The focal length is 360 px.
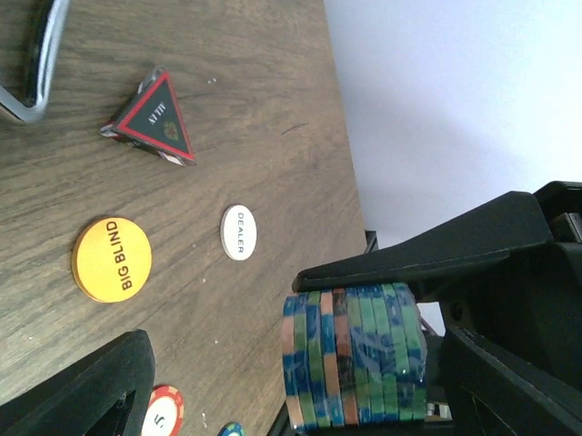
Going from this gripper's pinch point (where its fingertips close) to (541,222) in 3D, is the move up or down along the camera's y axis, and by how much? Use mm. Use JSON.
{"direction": "up", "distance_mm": 34}

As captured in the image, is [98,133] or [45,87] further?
[98,133]

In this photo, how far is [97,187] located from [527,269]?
0.670ft

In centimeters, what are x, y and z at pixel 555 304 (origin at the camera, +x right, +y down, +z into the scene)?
(7.8, 2.5, 10.6)

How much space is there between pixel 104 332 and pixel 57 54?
14.6 cm

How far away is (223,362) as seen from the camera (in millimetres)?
280

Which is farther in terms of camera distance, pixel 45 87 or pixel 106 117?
pixel 106 117

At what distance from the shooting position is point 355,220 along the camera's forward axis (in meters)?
0.607

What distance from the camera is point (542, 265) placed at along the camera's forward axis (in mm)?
110

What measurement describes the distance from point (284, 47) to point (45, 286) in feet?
1.156

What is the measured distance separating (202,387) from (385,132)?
1.666ft

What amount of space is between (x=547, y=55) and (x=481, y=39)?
3.57 inches

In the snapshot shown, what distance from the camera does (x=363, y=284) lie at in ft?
0.356

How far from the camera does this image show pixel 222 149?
0.297 meters

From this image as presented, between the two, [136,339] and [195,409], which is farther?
[195,409]

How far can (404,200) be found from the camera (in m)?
0.658

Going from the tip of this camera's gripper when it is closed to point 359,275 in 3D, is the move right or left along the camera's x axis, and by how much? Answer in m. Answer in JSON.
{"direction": "right", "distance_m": 0.019}

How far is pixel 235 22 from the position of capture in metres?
0.324

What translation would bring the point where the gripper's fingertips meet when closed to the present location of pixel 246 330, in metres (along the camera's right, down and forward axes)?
(-0.042, 0.061, 0.216)

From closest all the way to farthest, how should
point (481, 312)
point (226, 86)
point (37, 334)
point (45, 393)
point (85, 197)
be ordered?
1. point (45, 393)
2. point (481, 312)
3. point (37, 334)
4. point (85, 197)
5. point (226, 86)

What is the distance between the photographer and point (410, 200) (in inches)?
25.68

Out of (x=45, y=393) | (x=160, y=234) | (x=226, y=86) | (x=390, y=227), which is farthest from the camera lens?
(x=390, y=227)

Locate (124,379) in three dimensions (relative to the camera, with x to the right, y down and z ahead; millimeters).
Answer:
(-39, 36, 80)

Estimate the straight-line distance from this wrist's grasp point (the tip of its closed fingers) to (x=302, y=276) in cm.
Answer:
2.5

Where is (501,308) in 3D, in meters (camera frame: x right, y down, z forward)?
(0.075, 0.032, 0.128)

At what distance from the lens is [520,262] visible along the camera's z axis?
0.116 m

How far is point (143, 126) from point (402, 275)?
0.584ft
